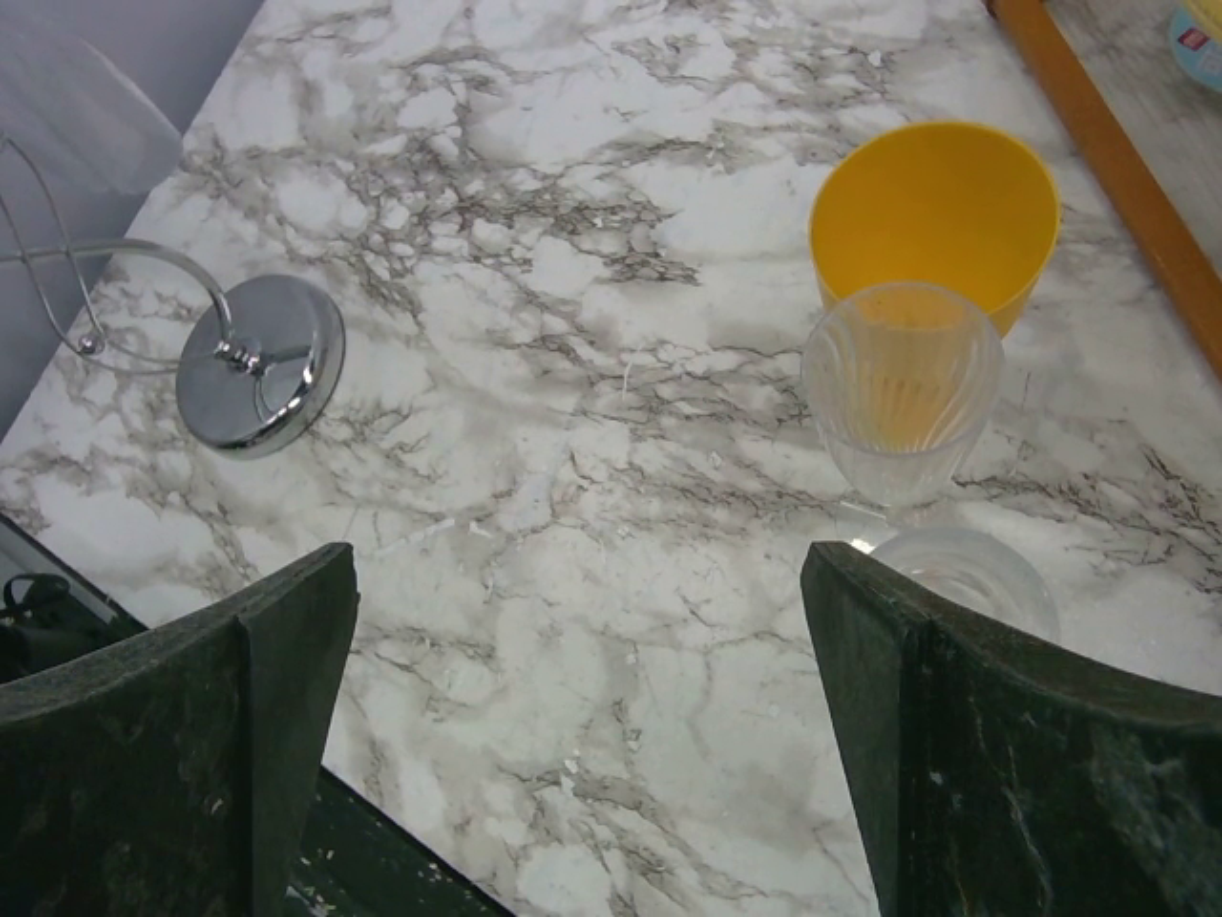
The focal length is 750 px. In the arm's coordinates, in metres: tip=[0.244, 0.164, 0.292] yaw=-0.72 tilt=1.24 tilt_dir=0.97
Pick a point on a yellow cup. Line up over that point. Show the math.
Yellow cup: at (934, 199)
Where the gripper would land: (773, 659)
Gap right in the picture ~ 0.095 m
Gap up in the picture ~ 0.156 m
Picture right, in the arm's axes = (cos(yaw), sin(yaw)) = (cos(-0.72), sin(-0.72)) = (0.752, -0.659)
Picture up, in the arm's axes = (-sin(yaw), cos(yaw)) = (0.659, 0.752)
Move = gap right * picture right + gap up * picture up = 0.095 * (0.752, -0.659) + 0.156 * (0.659, 0.752) = (0.174, 0.055) m
Target = tip + move = (0.244, 0.164) + (0.174, 0.055) = (0.418, 0.219) m
Distance to move = sqrt(0.174**2 + 0.055**2) = 0.182 m
Lined up before the move (within 0.02 m)? 0.182 >= 0.02, so no
